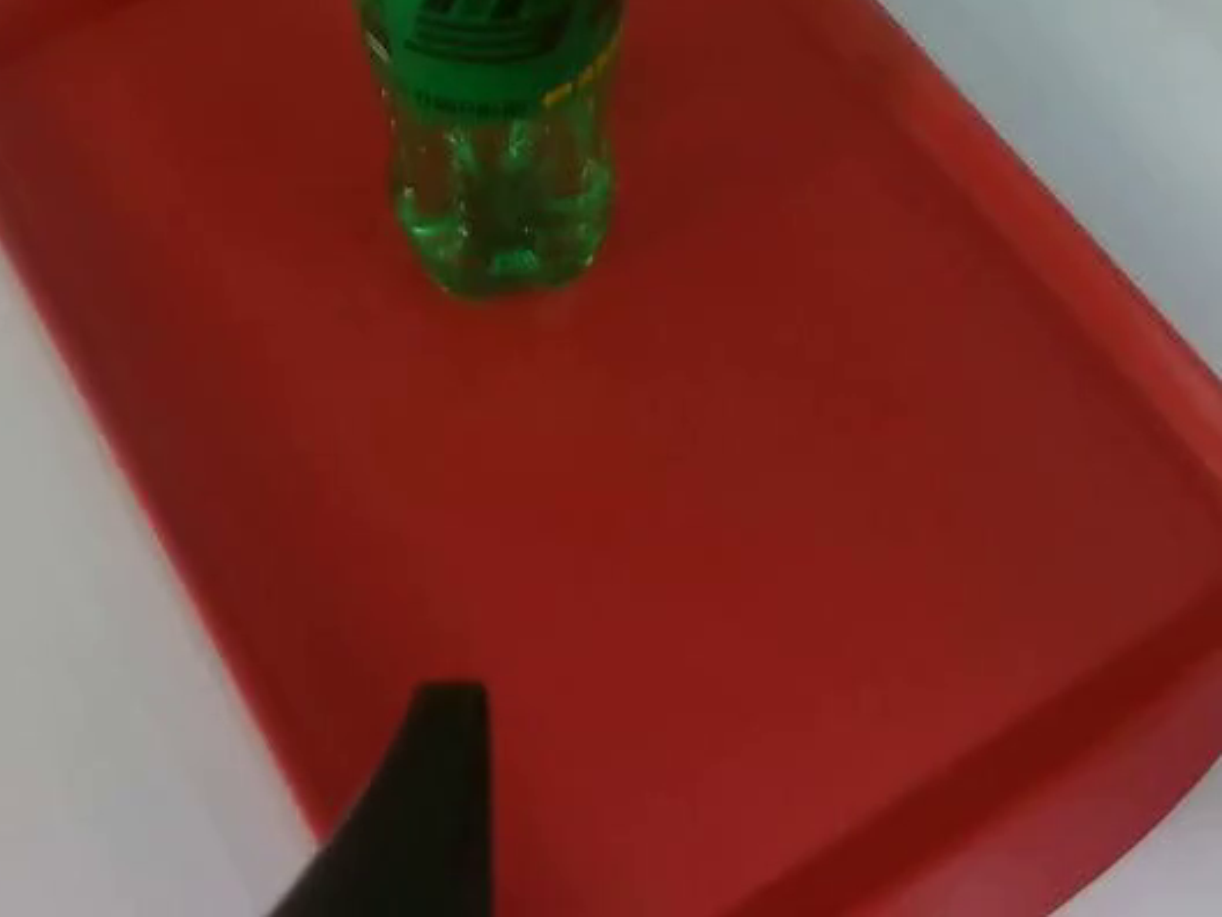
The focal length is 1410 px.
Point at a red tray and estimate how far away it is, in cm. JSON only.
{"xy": [808, 522], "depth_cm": 37.1}
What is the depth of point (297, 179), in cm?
42.0
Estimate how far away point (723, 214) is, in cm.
41.1
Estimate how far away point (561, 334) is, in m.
0.396
